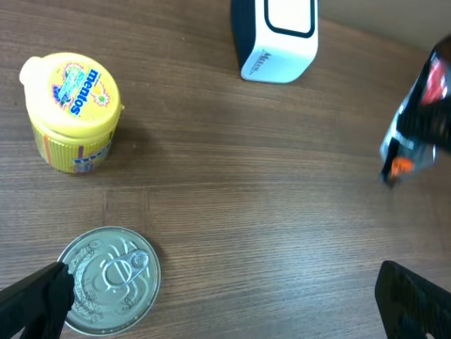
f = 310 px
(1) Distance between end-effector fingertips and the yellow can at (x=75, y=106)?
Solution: About 14.0 cm.
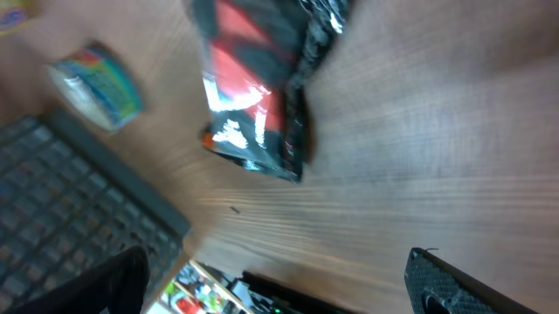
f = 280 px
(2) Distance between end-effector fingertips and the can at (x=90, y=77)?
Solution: About 22.1 cm.
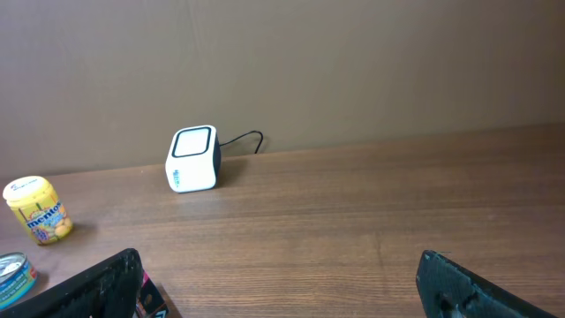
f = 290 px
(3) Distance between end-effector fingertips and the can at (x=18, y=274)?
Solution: About 43.0 cm.
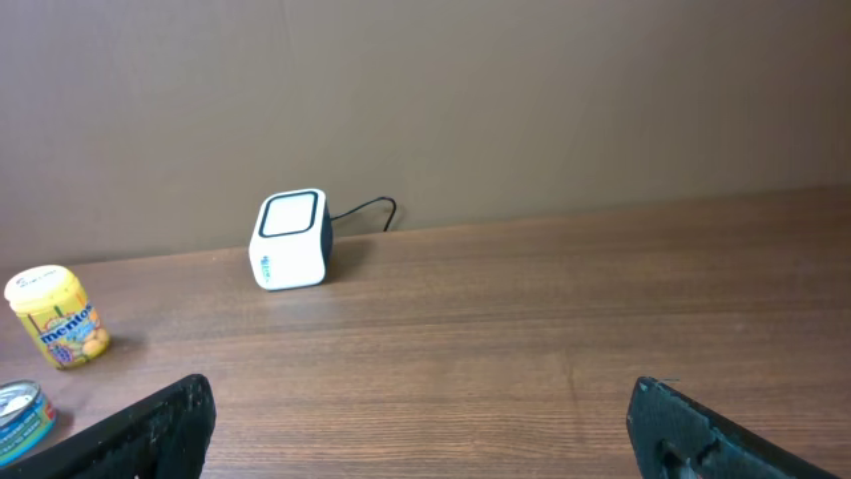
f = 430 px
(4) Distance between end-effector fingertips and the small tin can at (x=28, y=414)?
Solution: About 42.6 cm.
